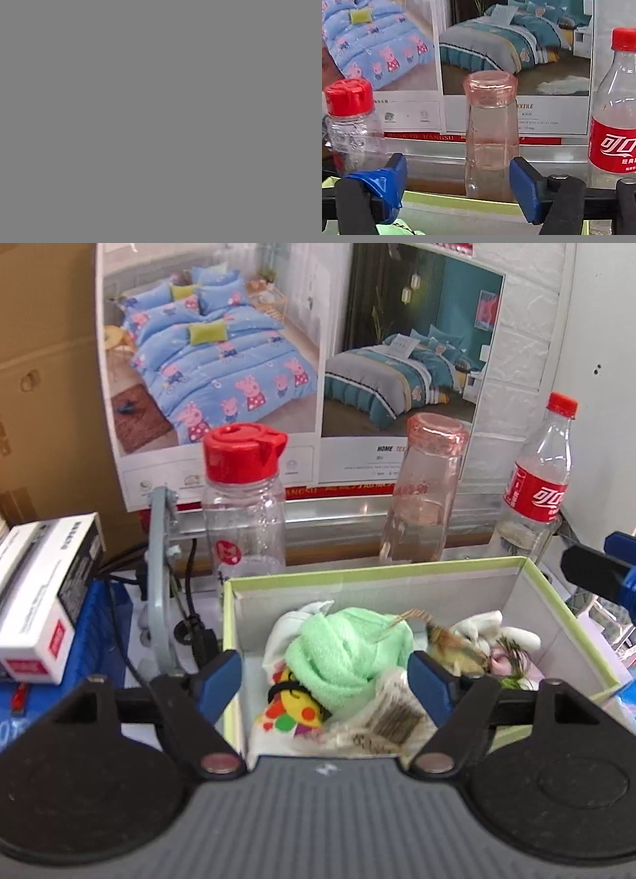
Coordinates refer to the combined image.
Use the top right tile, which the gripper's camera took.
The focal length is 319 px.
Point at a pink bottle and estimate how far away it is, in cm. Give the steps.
Pixel: (491, 134)
Opposite edges: (466, 136), (517, 135)
Size in the image = sqrt((517 - 466)^2 + (136 - 135)^2) = 51 px
True size: about 5.2 cm
Depth = focal length * true size / size in the image = 319 * 5.2 / 51 = 32.5 cm
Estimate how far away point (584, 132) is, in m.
0.402
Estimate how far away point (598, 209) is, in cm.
8.2
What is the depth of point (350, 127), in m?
0.328
